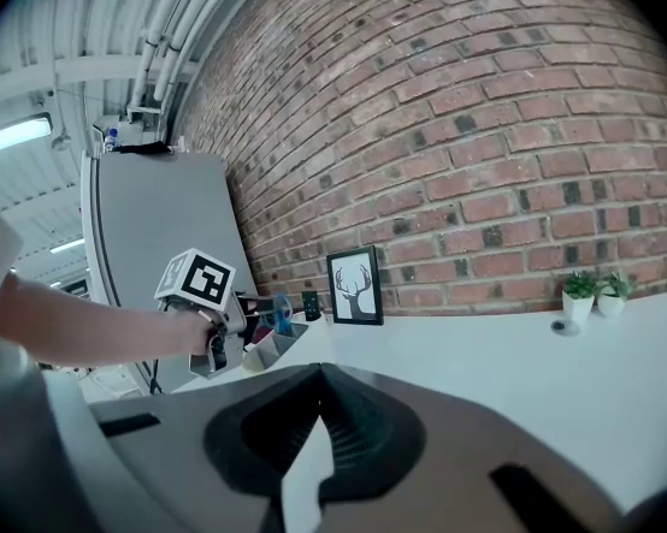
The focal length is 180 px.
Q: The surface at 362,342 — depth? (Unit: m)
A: It's roughly 0.400m from the lens.
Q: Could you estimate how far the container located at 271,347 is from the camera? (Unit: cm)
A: About 33.1cm from the camera.
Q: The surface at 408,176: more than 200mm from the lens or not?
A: Yes
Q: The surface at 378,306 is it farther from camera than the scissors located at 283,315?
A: Yes
